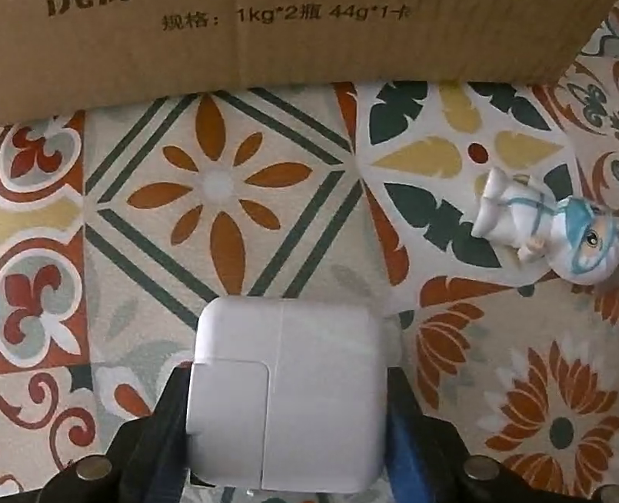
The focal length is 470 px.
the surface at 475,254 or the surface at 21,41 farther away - The surface at 475,254
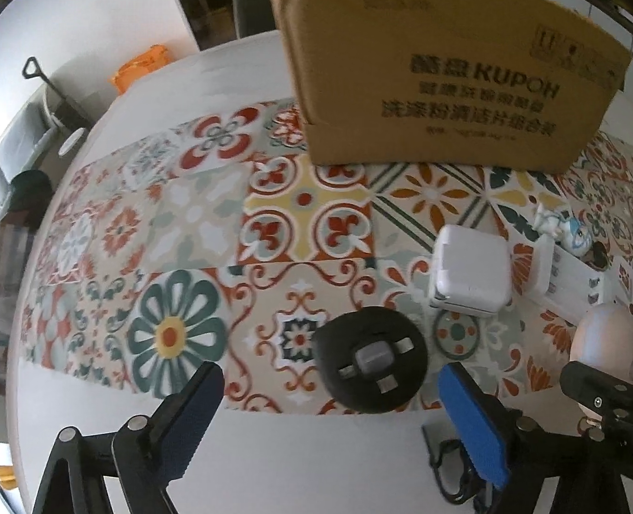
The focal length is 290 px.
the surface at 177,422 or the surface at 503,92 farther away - The surface at 503,92
